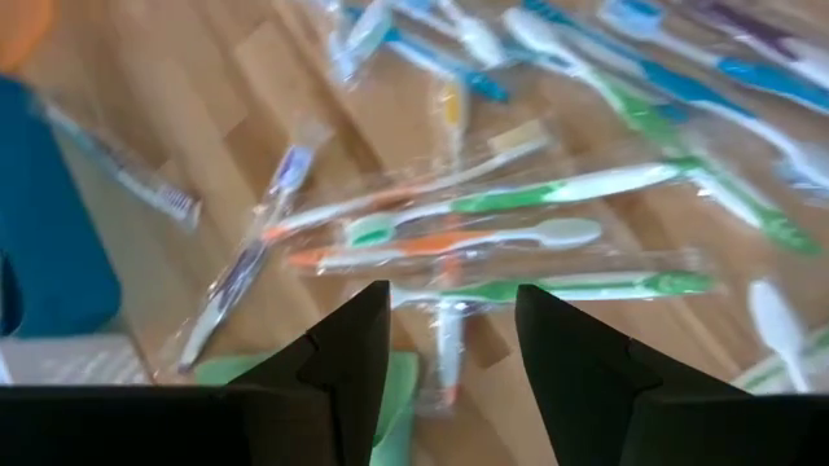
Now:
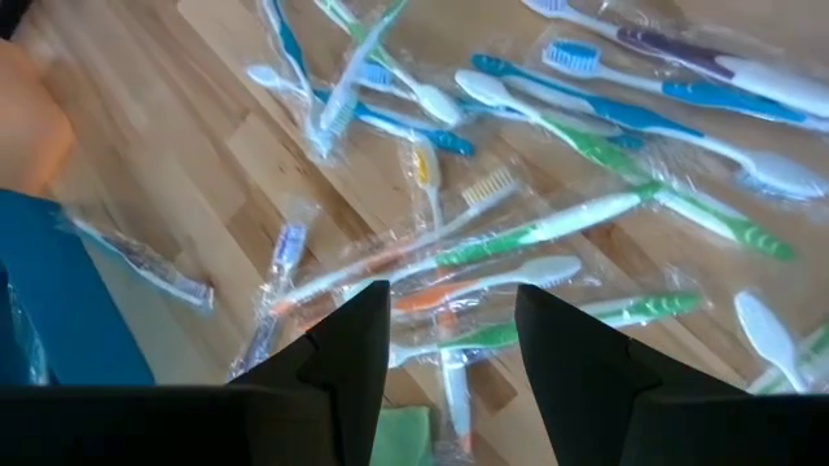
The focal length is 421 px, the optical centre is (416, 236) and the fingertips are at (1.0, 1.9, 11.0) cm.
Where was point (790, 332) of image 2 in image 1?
[800, 325]
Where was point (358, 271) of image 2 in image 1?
[363, 205]
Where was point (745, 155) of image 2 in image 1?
[791, 145]
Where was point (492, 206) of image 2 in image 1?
[518, 158]
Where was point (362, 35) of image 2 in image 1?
out of view
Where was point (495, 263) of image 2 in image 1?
[511, 217]
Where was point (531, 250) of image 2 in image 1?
[551, 209]
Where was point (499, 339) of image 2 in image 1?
[502, 296]
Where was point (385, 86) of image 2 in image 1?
[423, 12]
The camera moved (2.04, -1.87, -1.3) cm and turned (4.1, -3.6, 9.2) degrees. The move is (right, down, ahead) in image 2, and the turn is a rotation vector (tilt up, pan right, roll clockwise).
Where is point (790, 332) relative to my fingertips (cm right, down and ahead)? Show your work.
Same point in image 1: (800, 325)
Lens distortion: small
Corrected for the turn = (800, 325) rotated by (-4.1, 3.6, -9.2) degrees = (870, 293)
Shift in x = 870 − 790 = 80 px
Pixels from centre = 870 − 416 = 454 px
Depth = (focal length × move right − pixels from centre × move ahead) ÷ shift = (421 × 2.04 − 454 × (-1.3)) ÷ 80 = (858.84 − (-590.2)) ÷ 80 = 1449.04 ÷ 80 = 18.1 cm
Right of the camera ≈ 16.3 cm
Down from the camera ≈ 4.2 cm
Offset = (right, down, depth) − fingertips = (16.3, 4.2, 18.1) − (1.0, 1.9, 11.0) = (15.3, 2.3, 7.1) cm
If I closed now, would that point be between the fingertips? no
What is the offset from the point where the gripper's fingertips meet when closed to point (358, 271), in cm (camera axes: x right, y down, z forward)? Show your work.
Same point in image 1: (363, 205)
Lens distortion: small
Corrected for the turn = (363, 205) rotated by (-4.1, 3.6, -9.2) degrees = (388, 242)
Shift in x = 388 − 358 = 30 px
Pixels from centre = 388 − 416 = -28 px
Depth = (focal length × move right − pixels from centre × move ahead) ÷ shift = (421 × 2.04 − (-28) × (-1.3)) ÷ 30 = (858.84 − 36.4) ÷ 30 = 822.44 ÷ 30 = 27.4 cm
Right of the camera = (x − centre x) × depth ÷ focal length = (358 − 416) × 27.4 ÷ 421 = -3.8 cm
Down from the camera = (y − centre y) × depth ÷ focal length = (271 − 236) × 27.4 ÷ 421 = 2.3 cm
Offset = (right, down, depth) − fingertips = (-3.8, 2.3, 27.4) − (1.0, 1.9, 11.0) = (-4.8, 0.4, 16.4) cm
If I closed now, would that point be between the fingertips? no
